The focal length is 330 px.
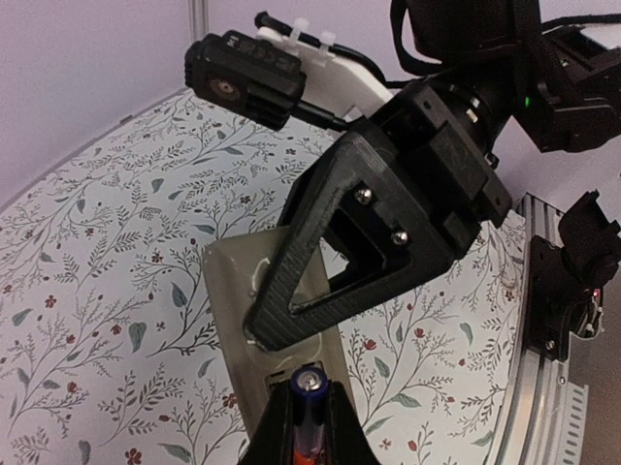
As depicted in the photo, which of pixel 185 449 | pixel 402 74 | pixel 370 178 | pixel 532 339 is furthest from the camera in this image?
pixel 402 74

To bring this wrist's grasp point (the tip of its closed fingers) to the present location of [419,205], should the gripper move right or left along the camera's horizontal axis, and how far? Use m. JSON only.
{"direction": "right", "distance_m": 0.042}

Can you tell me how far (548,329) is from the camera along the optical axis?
31.2cm

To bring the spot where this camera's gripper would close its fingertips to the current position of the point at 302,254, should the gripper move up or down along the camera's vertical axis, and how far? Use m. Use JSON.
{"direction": "up", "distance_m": 0.043}

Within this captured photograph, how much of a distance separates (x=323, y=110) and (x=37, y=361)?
360 millimetres

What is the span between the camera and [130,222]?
1.256ft

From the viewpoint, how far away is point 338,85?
0.444 feet

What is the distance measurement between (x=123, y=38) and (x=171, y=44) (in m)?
0.126

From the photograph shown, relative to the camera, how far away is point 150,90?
59.8 cm

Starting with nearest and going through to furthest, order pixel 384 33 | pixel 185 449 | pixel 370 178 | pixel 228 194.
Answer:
pixel 370 178 → pixel 185 449 → pixel 228 194 → pixel 384 33

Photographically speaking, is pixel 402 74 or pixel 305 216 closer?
pixel 305 216

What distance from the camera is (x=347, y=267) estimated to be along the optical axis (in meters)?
0.165

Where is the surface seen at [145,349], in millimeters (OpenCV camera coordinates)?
(-157, 117, 279)

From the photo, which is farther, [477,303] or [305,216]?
[477,303]

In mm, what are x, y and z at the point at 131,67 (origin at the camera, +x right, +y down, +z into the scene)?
(-341, -310, 527)

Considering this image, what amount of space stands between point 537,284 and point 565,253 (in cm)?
6.3

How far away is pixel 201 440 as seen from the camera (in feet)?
0.759

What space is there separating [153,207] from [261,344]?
34.9 centimetres

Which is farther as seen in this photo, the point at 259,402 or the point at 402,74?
the point at 402,74

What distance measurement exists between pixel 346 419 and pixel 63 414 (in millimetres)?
309

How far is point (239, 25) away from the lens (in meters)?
0.586

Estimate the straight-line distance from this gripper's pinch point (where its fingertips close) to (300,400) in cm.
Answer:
1.2

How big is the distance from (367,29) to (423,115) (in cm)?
47.2

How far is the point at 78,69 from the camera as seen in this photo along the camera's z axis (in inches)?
16.78

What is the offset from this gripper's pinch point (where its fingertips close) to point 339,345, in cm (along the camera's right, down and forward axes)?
(1.3, -0.3, 4.0)

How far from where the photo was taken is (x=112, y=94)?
0.516 meters

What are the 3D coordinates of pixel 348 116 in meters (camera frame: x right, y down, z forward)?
(0.019, -0.052, 0.148)
